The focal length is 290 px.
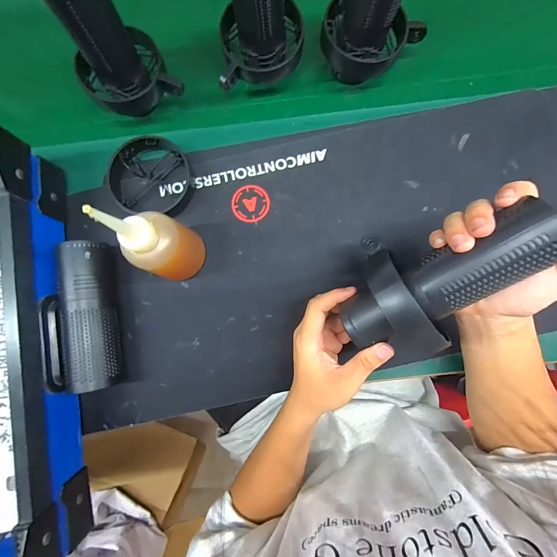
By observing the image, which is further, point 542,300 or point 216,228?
point 216,228

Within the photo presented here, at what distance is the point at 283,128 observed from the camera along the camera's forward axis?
1.244ft

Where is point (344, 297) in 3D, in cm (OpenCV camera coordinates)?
(6.3, 1.8, 28.2)

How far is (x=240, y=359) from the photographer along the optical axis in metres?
0.357

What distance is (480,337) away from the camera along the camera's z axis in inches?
10.96

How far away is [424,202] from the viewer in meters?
0.368

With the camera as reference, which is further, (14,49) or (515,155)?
(14,49)

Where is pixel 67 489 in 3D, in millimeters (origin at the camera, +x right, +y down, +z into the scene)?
(-225, 225, 313)

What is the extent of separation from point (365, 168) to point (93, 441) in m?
0.813

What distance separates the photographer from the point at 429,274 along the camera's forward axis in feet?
0.773

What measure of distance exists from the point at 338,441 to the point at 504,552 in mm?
212

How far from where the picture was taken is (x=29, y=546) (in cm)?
26.7

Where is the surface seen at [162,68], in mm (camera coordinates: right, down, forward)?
(-142, -258, 361)

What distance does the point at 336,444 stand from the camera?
1.299 ft

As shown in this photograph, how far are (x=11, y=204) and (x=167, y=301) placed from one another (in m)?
0.182

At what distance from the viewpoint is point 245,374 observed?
1.184 feet

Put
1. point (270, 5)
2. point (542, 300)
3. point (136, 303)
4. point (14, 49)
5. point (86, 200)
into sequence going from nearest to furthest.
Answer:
1. point (542, 300)
2. point (270, 5)
3. point (136, 303)
4. point (86, 200)
5. point (14, 49)

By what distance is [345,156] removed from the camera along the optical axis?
14.70 inches

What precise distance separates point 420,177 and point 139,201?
0.355m

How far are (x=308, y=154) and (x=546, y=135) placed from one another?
0.993 feet

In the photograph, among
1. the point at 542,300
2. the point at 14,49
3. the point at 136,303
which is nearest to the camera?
the point at 542,300

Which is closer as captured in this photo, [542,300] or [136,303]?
[542,300]

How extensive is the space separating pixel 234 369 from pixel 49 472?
0.206 meters
